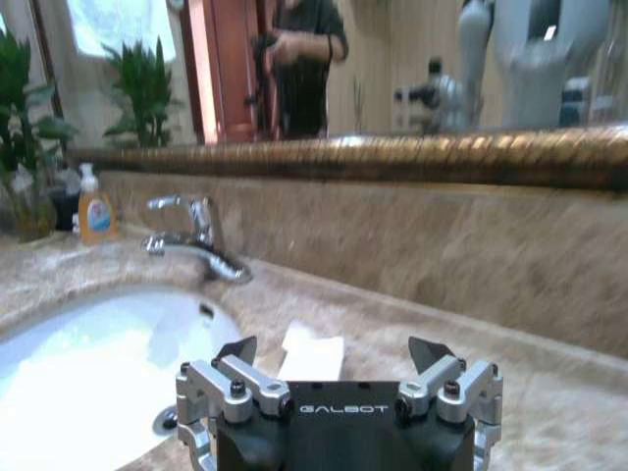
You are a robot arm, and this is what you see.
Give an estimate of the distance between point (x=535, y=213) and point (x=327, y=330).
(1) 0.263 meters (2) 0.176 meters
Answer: (1) 0.263 meters
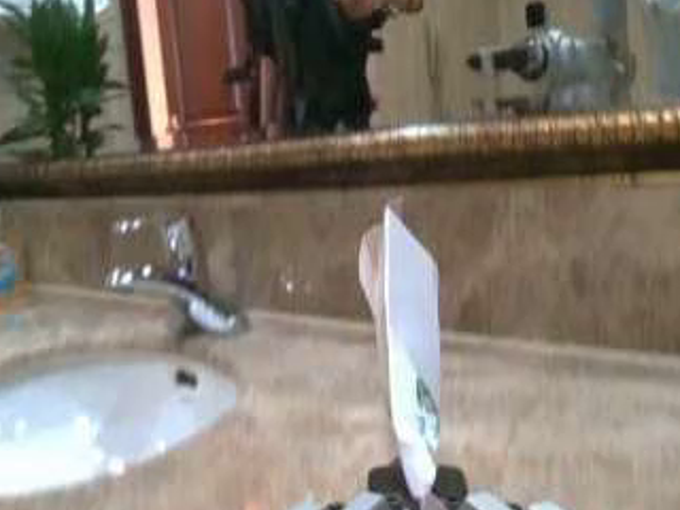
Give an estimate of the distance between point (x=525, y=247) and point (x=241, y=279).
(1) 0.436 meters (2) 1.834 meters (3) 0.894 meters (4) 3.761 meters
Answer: (1) 0.436 meters
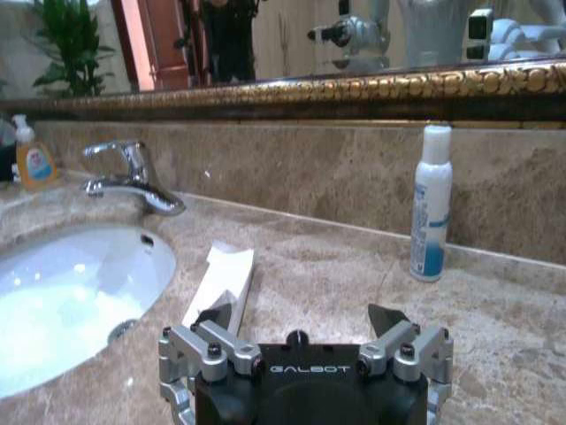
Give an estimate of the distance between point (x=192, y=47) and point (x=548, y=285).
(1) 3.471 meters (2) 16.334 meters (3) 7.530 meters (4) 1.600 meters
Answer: (4) 1.600 meters
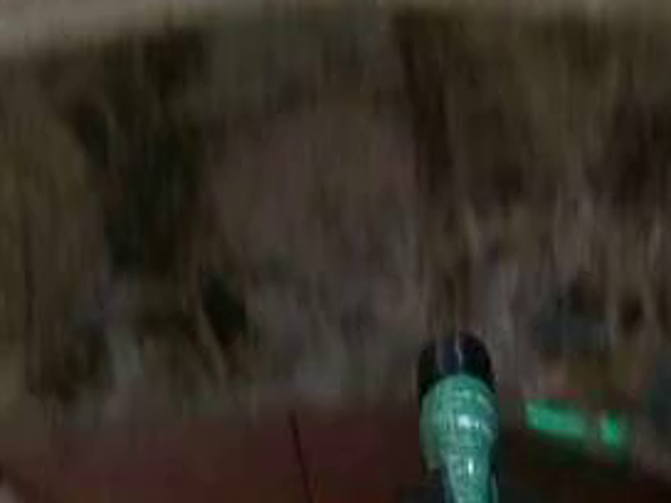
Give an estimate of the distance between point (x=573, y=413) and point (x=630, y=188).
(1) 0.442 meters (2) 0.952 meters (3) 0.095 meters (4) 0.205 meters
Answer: (3) 0.095 meters
